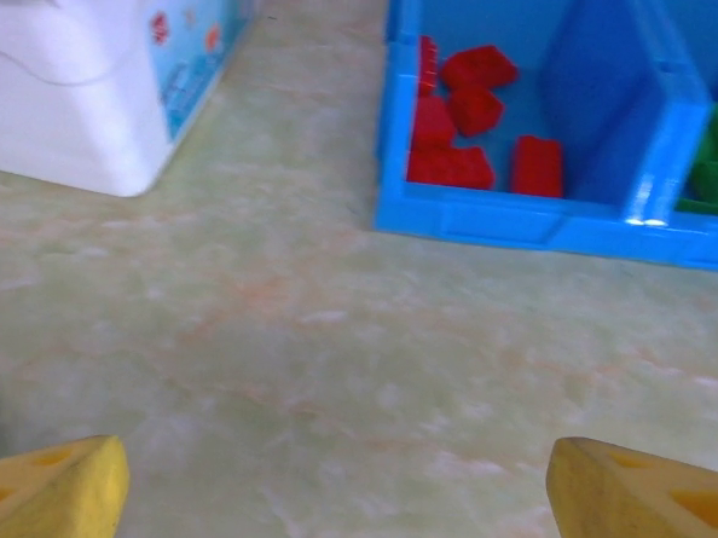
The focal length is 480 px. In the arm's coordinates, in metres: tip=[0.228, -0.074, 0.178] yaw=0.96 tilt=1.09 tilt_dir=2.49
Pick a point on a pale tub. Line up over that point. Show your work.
Pale tub: at (53, 103)
Where the gripper would land: (311, 527)
Gap right in the picture: about -0.153 m
Gap up in the picture: about 0.197 m
Picture right, in the arm's axes = (cos(yaw), sin(yaw)) = (cos(0.96), sin(0.96)) = (0.574, 0.819)
Picture up, in the arm's axes = (-sin(yaw), cos(yaw)) = (-0.819, 0.574)
Move = gap right * picture right + gap up * picture up = -0.153 * (0.574, 0.819) + 0.197 * (-0.819, 0.574) = (-0.249, -0.012) m
New position = tip + move = (0.228, -0.074) + (-0.249, -0.012) = (-0.021, -0.086) m
Length of the move = sqrt((-0.249)^2 + (-0.012)^2) = 0.249 m
Already lined up (within 0.02 m)? 0.249 >= 0.02, so no
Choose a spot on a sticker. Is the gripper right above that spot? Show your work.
Sticker: at (192, 61)
Where the gripper would land: (311, 527)
Gap right in the picture: about -0.099 m
Gap up in the picture: about 0.291 m
Picture right, in the arm's axes = (cos(yaw), sin(yaw)) = (cos(0.96), sin(0.96)) = (0.574, 0.819)
Picture up, in the arm's axes = (-sin(yaw), cos(yaw)) = (-0.819, 0.574)
Move = gap right * picture right + gap up * picture up = -0.099 * (0.574, 0.819) + 0.291 * (-0.819, 0.574) = (-0.295, 0.086) m
New position = tip + move = (0.228, -0.074) + (-0.295, 0.086) = (-0.067, 0.012) m
Length of the move = sqrt((-0.295)^2 + 0.086^2) = 0.307 m
Lined up (within 0.02 m)? 0.307 >= 0.02, so no
